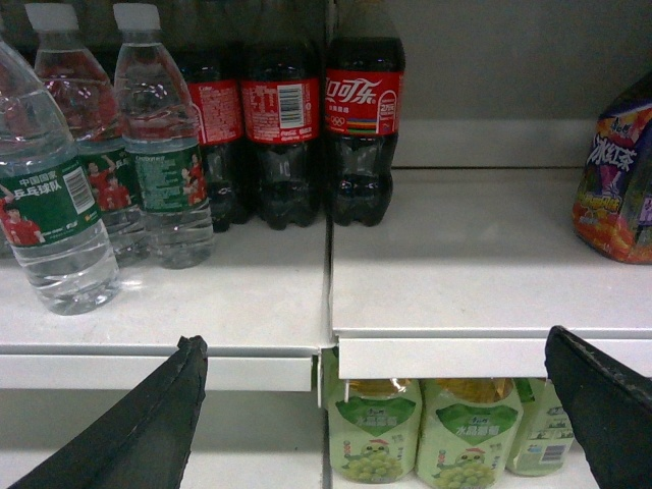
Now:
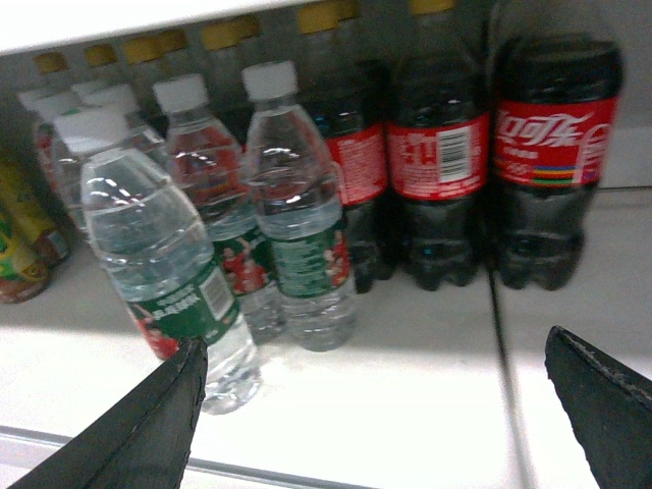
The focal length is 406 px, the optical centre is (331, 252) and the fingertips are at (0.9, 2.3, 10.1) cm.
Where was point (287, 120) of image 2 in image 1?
[152, 53]
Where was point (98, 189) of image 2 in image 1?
out of view
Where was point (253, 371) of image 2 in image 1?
[113, 280]
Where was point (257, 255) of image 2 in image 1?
[121, 175]
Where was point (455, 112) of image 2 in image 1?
[292, 74]
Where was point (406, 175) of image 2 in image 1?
[255, 122]
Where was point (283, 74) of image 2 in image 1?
[149, 13]
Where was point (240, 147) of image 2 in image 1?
[109, 78]
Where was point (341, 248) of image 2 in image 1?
[197, 171]
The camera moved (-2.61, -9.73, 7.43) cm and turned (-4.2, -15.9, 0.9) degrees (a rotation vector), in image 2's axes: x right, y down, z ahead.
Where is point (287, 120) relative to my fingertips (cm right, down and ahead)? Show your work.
Same point in image 1: (152, 53)
Lens distortion: small
Corrected for the turn = (152, 53) rotated by (4.2, 15.9, -0.9) degrees = (268, 34)
Shift in y = 34 - 120 = -86 px
Pixels from centre = 34 - 252 = -218 px
Depth = (focal length × move down - pixels from centre × move ahead) / shift = (406 × (-9.73) - (-218) × 7.43) / (-86) = (-3950.38 - (-1619.74)) / (-86) = -2330.64 / (-86) = 27.1 cm
Right of the camera = (x - centre x) × depth / focal length = (287 - 331) × 27.1 / 406 = -2.9 cm
Down from the camera = (y - centre y) × depth / focal length = (120 - 252) × 27.1 / 406 = -8.8 cm
From the fingertips = (right, down, depth) - fingertips = (-2.9, -8.8, 27.1) - (0.9, 2.3, 10.1) = (-3.8, -11.1, 17.0) cm
Would the fingertips close on that exact spot? no
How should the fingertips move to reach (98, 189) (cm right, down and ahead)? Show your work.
Same point in image 1: out of view, so can't triangulate
Depth by eye ≈ 21.7 cm
Right of the camera = (x - centre x) × depth / focal length = (98 - 331) × 21.7 / 406 = -12.5 cm
Down from the camera = (y - centre y) × depth / focal length = (189 - 252) × 21.7 / 406 = -3.4 cm
From the fingertips = (right, down, depth) - fingertips = (-12.5, -3.4, 21.7) - (0.9, 2.3, 10.1) = (-13.4, -5.7, 11.6) cm
Would the fingertips close on that exact spot? no
